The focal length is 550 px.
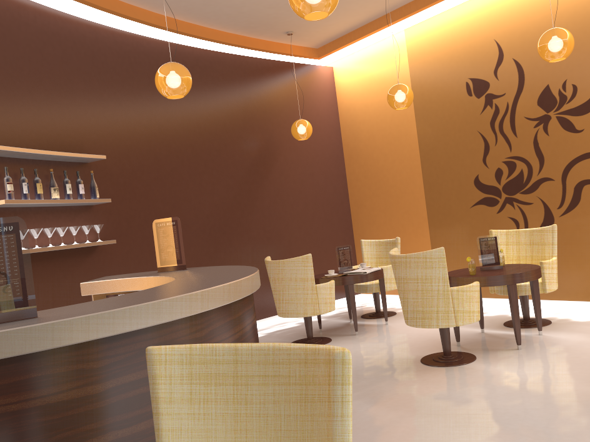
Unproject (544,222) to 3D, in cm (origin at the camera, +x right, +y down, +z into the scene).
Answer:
(290, 2, 643)

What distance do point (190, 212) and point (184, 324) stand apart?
455 cm

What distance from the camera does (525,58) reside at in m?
6.42

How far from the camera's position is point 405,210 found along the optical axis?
8.05 meters

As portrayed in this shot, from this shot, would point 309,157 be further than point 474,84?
Yes

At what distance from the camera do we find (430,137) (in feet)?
24.9

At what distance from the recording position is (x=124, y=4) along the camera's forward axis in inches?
240

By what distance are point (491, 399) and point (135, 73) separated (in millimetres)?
5111

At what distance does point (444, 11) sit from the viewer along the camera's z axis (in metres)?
7.23

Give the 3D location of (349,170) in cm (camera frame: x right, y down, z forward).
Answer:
(88, -82, 888)

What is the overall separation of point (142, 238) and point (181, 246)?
221 cm

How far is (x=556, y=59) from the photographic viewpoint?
4.96m

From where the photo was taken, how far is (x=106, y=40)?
20.2 feet

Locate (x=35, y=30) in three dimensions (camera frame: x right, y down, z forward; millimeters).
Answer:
(-2507, -1837, 5368)

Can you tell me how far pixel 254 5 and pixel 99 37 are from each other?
72.2 inches

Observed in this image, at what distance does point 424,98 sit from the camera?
299 inches

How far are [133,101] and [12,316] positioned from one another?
15.1 ft

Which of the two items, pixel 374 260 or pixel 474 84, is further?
pixel 374 260

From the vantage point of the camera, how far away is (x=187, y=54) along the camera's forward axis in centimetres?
713

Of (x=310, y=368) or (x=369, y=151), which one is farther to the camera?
(x=369, y=151)

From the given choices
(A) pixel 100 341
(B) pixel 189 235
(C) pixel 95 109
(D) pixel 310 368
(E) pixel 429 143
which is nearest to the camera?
(D) pixel 310 368

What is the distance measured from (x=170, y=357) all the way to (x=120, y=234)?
4560 millimetres

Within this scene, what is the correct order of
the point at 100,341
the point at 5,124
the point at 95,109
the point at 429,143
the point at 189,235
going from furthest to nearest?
the point at 429,143, the point at 189,235, the point at 95,109, the point at 5,124, the point at 100,341
